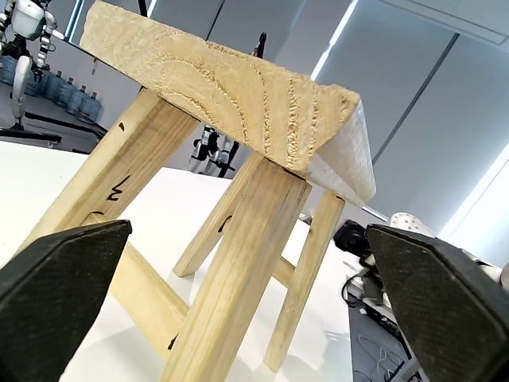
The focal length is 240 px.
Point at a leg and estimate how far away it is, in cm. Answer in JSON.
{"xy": [324, 223], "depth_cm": 26.8}
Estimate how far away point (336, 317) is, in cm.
49.3
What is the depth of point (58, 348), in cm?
6.2
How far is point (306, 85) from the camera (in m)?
0.076
